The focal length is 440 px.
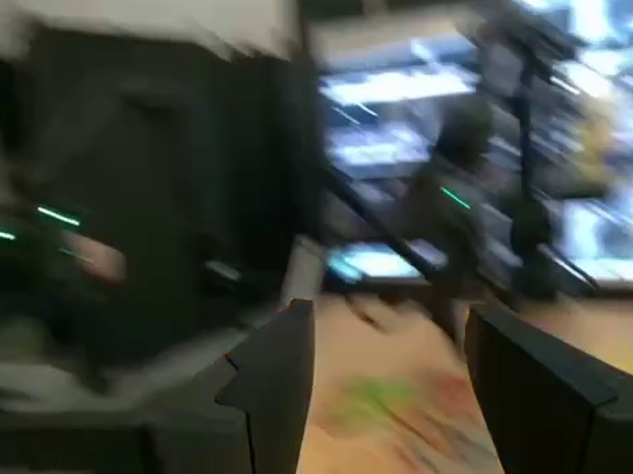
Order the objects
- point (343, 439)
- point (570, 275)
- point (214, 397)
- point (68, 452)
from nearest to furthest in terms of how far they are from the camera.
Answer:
point (68, 452) → point (214, 397) → point (343, 439) → point (570, 275)

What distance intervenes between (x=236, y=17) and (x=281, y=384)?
54.13 inches

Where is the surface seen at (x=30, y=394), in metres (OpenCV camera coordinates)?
(-0.535, 0.297, 0.867)

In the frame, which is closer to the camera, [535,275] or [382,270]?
[535,275]

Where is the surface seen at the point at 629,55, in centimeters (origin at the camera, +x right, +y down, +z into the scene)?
(107.6, -62.7, 142.4)

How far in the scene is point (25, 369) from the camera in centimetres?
91.6

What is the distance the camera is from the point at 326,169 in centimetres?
76.2

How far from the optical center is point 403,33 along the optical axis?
1900 mm

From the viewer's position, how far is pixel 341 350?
0.594 m

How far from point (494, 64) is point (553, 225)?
27.2 cm

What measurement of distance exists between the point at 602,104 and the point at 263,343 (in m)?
1.197

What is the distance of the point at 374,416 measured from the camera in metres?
0.439

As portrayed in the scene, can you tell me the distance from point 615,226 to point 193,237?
139.8cm

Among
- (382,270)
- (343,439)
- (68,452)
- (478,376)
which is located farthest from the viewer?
(382,270)

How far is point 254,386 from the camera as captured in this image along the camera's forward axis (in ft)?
0.214

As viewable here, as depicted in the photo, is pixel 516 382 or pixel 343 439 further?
pixel 343 439

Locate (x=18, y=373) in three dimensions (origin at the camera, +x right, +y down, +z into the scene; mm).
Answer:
(-579, 268, 901)

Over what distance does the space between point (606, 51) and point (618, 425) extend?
181.1 centimetres

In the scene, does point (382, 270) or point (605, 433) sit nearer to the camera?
point (605, 433)

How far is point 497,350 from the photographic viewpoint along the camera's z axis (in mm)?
82

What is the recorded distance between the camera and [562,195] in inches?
40.16

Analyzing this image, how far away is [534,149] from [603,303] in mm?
264

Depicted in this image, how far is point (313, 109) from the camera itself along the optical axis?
29.64 inches
